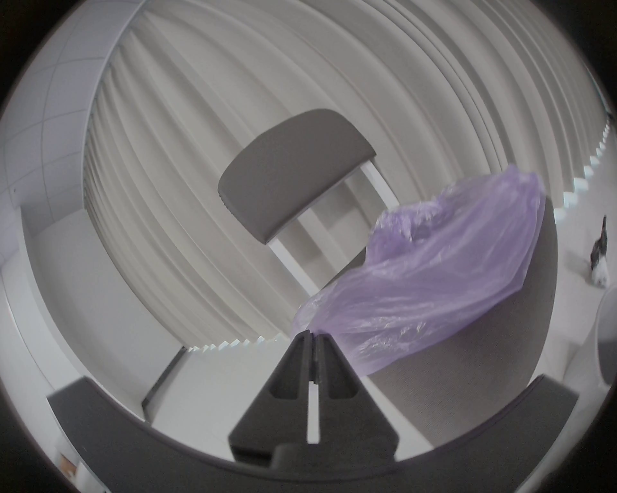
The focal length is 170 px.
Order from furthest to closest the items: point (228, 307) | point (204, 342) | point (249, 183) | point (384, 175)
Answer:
point (204, 342) > point (228, 307) > point (384, 175) > point (249, 183)

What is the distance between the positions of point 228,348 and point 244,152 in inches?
66.07

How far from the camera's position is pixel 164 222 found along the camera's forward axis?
2.688 feet

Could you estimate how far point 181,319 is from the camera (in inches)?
55.03

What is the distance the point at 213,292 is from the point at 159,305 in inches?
45.21

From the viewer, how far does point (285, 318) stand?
93.1 centimetres

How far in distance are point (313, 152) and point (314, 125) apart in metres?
0.086

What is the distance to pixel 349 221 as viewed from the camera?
60.6cm

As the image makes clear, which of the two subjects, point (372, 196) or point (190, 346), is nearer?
point (372, 196)

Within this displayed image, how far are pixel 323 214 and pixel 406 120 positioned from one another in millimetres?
414

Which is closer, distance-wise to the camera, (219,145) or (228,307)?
(219,145)

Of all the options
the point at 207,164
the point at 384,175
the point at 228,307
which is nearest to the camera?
the point at 384,175

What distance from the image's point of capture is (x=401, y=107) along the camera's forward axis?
1.155 feet

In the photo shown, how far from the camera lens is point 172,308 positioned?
4.408 ft

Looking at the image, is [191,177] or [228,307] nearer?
[191,177]

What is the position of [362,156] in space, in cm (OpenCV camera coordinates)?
(14.8, -24.7, 40.8)

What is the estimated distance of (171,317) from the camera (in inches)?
57.79

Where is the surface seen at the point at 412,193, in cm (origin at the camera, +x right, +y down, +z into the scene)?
(37.4, -19.4, 52.3)

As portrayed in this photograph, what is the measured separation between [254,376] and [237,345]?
548 millimetres

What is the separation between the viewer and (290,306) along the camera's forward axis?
2.859 ft

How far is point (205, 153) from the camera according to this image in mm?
569

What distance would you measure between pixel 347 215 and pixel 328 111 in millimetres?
353

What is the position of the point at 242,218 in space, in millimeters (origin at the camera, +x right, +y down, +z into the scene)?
(-147, -63, 352)
